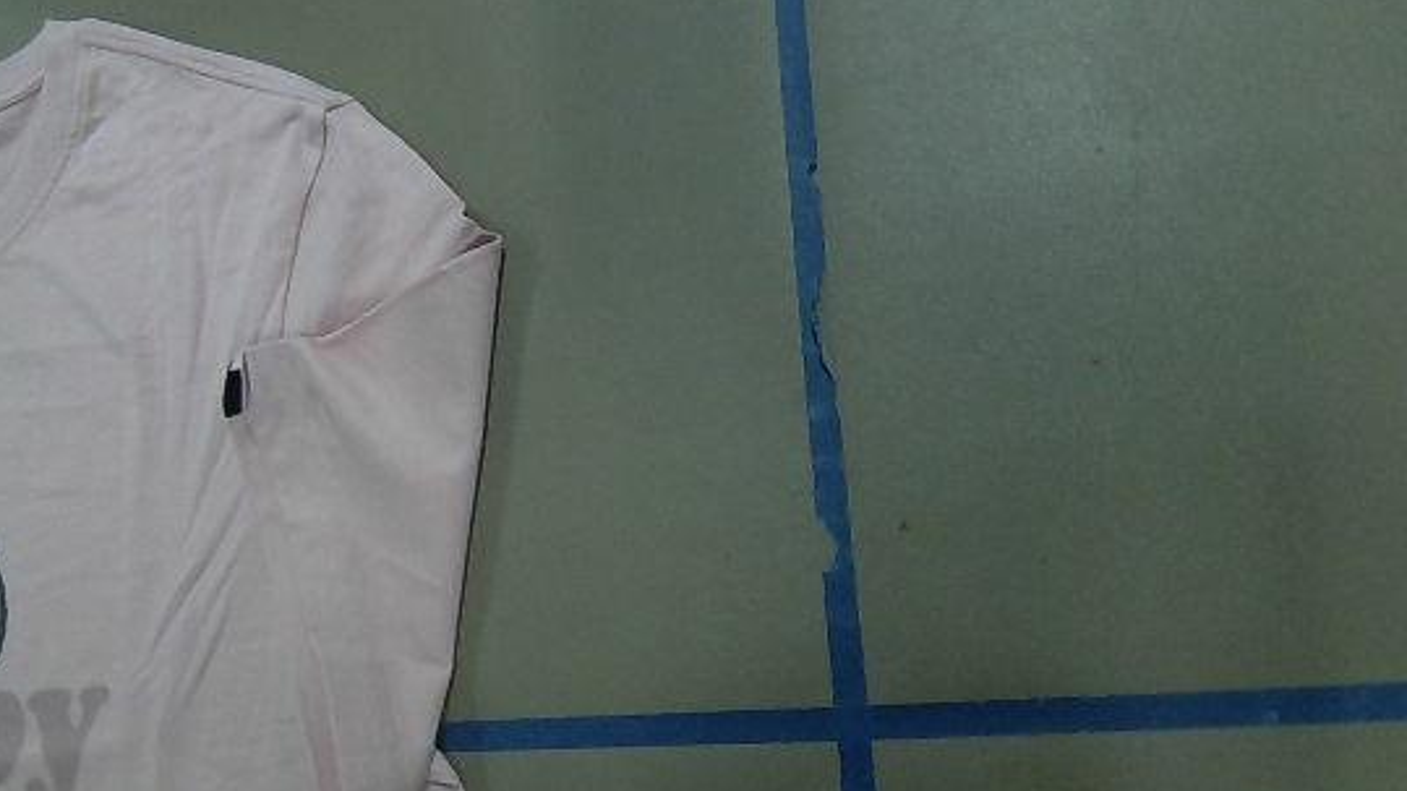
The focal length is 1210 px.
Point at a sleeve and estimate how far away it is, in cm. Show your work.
Position in the image: (358, 426)
Endpoints: (314, 761), (396, 138)
Apparent size = sqrt((396 - 314)^2 + (761 - 138)^2) = 628 px
Real size ≈ 22.3 cm
Depth = focal length * real size / apparent size = 1210 * 22.3 / 628 = 43.0 cm
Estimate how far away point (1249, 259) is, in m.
0.35
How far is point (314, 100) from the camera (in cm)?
46.4
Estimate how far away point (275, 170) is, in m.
0.46
